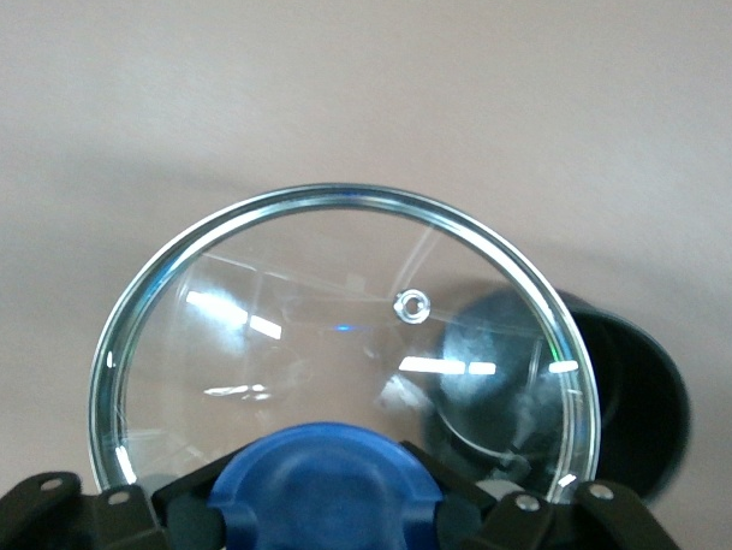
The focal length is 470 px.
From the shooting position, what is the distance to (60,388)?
422 millimetres

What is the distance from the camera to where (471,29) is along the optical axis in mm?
334

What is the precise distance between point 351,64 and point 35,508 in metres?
0.33

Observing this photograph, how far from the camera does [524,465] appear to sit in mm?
179

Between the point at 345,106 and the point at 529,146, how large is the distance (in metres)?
0.14

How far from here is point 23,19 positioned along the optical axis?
1.193 feet

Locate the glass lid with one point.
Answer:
(340, 352)

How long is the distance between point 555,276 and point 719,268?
4.71 inches

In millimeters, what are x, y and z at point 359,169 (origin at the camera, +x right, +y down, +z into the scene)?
(-5, -81, 360)

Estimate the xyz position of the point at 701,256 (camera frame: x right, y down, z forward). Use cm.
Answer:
(25.2, -1.4, 34.7)

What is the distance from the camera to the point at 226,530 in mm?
90

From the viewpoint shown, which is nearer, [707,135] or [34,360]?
[707,135]

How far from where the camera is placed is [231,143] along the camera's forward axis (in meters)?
0.37

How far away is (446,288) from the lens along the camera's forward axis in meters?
0.34

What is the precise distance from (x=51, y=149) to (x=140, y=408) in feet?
0.81

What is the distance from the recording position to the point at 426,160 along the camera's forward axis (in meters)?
0.35

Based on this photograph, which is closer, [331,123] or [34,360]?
[331,123]

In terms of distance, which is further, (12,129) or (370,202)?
(12,129)
